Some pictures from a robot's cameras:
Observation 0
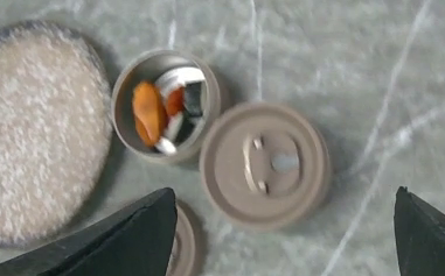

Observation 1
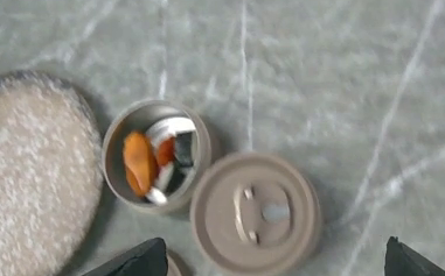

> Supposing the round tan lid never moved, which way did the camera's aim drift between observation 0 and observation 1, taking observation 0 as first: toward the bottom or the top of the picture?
the top
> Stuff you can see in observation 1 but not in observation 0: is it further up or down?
up
